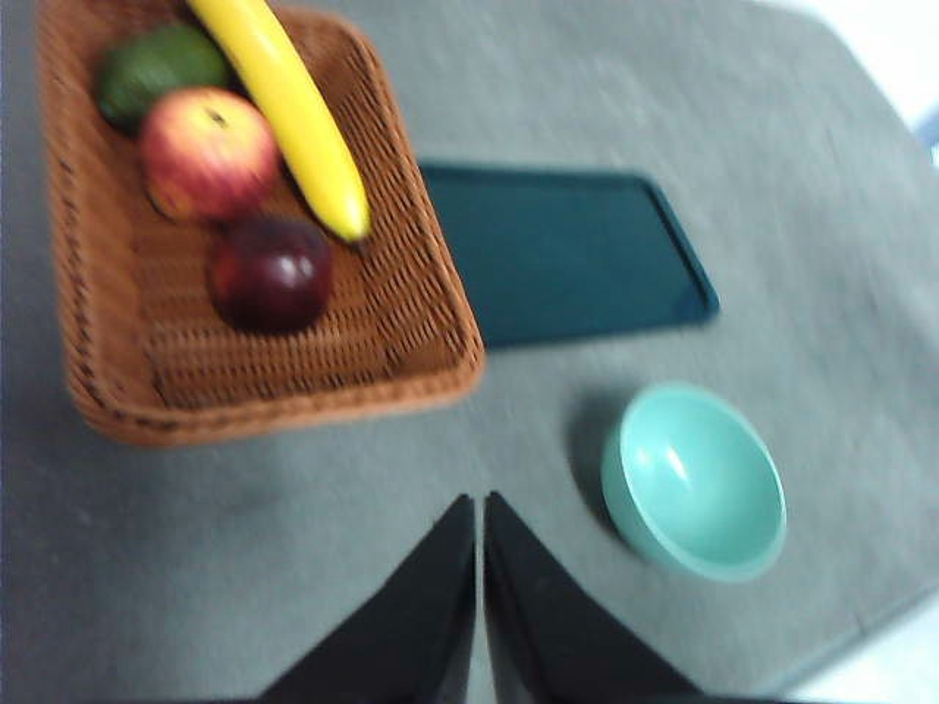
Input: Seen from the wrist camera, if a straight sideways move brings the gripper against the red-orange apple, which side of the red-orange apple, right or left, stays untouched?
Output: Left.
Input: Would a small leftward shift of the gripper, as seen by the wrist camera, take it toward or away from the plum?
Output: Toward.
